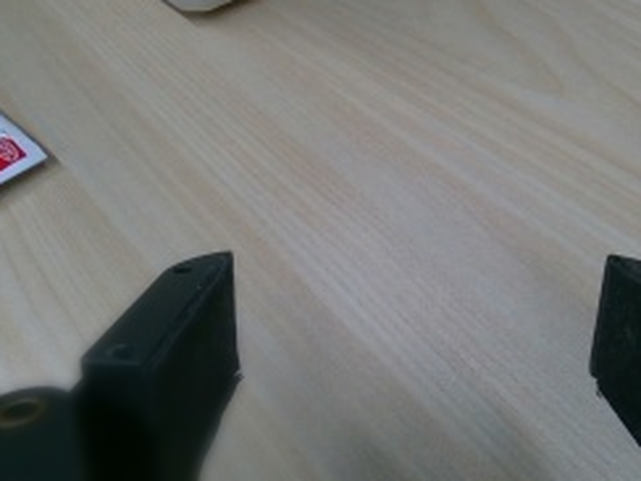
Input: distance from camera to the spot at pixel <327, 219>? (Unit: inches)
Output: 6.3
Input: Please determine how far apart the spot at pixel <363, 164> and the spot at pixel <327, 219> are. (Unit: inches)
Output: 0.9
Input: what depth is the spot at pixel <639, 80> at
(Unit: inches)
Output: 7.0
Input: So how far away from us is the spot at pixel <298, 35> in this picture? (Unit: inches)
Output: 8.0
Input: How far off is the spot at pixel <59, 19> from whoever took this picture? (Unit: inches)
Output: 8.6
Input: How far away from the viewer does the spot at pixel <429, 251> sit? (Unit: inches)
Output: 5.9
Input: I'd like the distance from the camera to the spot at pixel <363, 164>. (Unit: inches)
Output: 6.7
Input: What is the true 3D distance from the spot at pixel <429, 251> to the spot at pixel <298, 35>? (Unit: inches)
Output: 3.9
